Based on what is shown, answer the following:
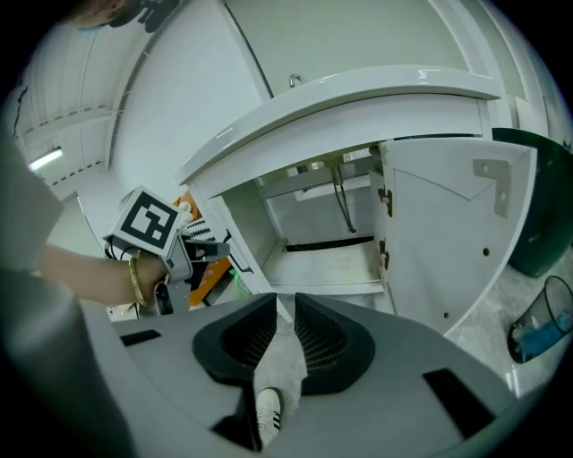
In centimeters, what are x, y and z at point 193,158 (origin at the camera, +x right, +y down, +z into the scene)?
(-27.0, -20.4, 33.0)

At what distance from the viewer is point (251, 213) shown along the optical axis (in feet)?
2.331

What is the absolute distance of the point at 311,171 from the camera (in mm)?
716

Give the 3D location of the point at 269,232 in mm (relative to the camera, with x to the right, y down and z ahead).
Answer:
(-99, 28, 869)

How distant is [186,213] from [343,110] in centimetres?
103.0

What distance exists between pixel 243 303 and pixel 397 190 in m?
0.314

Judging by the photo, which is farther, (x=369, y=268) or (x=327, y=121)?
(x=369, y=268)

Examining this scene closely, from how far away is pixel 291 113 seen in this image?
8.53 inches

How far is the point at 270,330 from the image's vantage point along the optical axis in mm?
97

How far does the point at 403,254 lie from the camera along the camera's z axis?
23.2 centimetres

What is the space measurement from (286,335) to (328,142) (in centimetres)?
76.0

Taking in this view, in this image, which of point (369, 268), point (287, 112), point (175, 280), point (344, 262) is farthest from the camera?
point (344, 262)

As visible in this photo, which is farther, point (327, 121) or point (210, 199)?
point (210, 199)

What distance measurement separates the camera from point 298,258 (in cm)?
69.8

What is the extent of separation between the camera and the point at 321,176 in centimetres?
71.0

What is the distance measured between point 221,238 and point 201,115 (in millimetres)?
909

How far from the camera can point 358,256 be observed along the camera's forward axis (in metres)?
0.552

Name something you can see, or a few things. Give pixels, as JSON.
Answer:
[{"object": "shoe", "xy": [266, 412]}]
